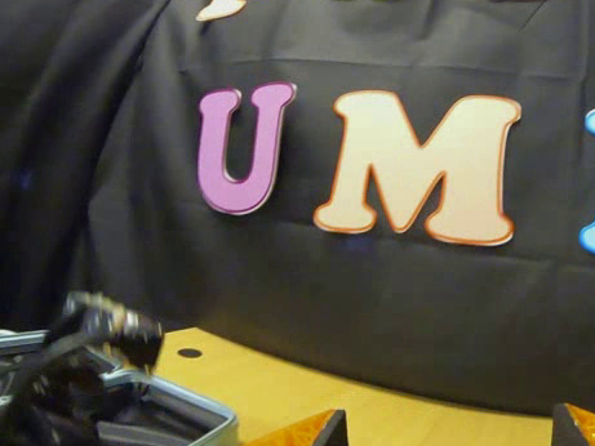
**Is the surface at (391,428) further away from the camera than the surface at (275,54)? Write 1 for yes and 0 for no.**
0

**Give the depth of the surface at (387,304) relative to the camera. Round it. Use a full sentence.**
The surface at (387,304) appears at a camera distance of 78cm.

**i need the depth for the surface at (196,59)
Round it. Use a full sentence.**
The distance from the camera to the surface at (196,59) is 111cm.

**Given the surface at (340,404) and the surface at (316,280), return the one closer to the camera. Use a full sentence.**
Between the surface at (316,280) and the surface at (340,404), the nearer to the camera turns out to be the surface at (340,404).

